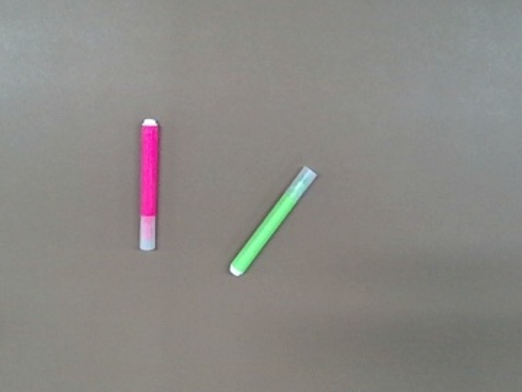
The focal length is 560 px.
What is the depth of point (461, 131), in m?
0.568
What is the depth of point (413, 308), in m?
0.597
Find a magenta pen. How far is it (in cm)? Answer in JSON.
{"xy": [151, 185], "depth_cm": 57.3}
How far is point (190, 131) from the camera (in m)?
0.572
